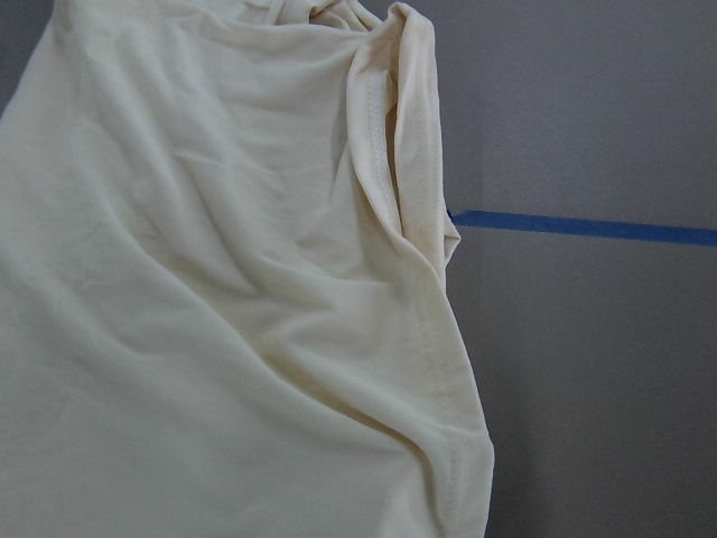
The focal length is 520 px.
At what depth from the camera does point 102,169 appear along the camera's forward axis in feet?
1.006

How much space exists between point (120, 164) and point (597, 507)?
1.028ft

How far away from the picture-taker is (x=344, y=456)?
0.245 meters

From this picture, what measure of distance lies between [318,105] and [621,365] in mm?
228

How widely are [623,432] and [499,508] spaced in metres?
0.071

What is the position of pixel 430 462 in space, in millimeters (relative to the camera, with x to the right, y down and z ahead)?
(32, 89, 235)

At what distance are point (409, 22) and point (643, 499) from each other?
28.0 cm

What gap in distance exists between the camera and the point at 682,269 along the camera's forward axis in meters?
0.280

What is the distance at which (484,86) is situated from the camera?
1.069ft

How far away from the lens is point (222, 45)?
33.9 centimetres

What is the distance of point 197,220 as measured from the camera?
295 millimetres

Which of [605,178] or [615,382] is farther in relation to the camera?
[605,178]

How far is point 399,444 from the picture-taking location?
242mm

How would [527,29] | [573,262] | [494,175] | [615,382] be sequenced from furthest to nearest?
[527,29], [494,175], [573,262], [615,382]

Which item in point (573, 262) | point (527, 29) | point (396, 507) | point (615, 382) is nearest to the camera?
point (396, 507)

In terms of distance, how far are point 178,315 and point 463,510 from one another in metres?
0.168

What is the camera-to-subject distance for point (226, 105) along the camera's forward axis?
0.326 meters

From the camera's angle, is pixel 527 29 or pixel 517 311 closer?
pixel 517 311

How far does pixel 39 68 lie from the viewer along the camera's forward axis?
33.5 centimetres

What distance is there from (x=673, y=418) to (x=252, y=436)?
0.205m

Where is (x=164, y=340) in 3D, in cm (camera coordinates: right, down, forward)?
(-10.0, 3.7, 26.6)

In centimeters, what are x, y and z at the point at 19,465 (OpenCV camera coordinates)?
(-15.8, 9.2, 24.0)
